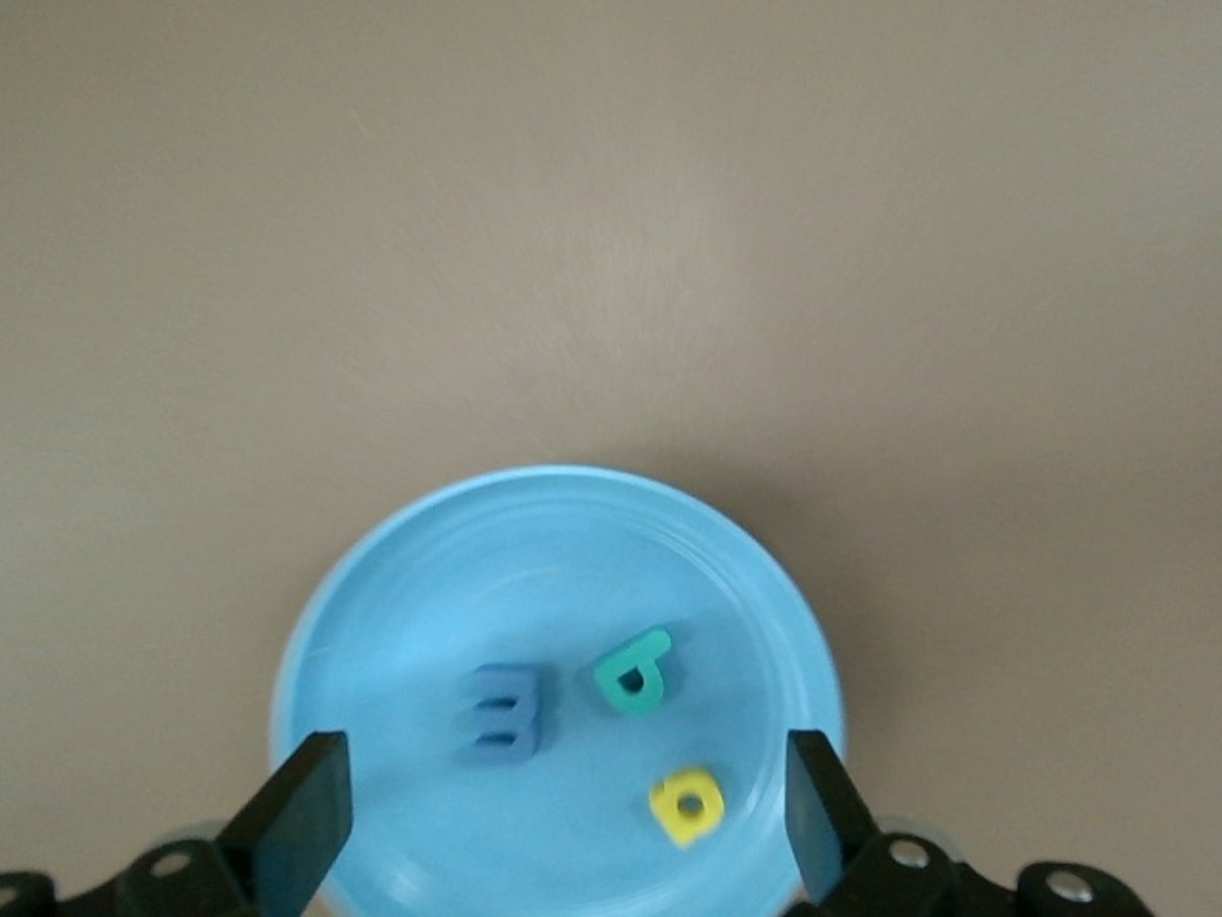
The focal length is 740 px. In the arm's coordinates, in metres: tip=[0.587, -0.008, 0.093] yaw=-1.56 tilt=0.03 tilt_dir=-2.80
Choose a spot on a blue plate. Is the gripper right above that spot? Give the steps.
Blue plate: pixel (541, 568)
Spot straight below the gripper: (585, 608)
Error right in the image: about -0.015 m
Error up in the image: about 0.014 m
Image right, in the arm's axes = (cos(yaw), sin(yaw)) = (cos(-1.56), sin(-1.56)) = (0.011, -1.000)
Image up, in the arm's axes = (-sin(yaw), cos(yaw)) = (1.000, 0.011)
Move = error right * image right + error up * image up = -0.015 * (0.011, -1.000) + 0.014 * (1.000, 0.011) = (0.014, 0.015) m
Goal = tip + move = (0.587, -0.008) + (0.014, 0.015) = (0.601, 0.007) m
Length of the move = sqrt(0.014^2 + 0.015^2) = 0.021 m
Lined up (within 0.02 m)? 0.021 >= 0.02, so no
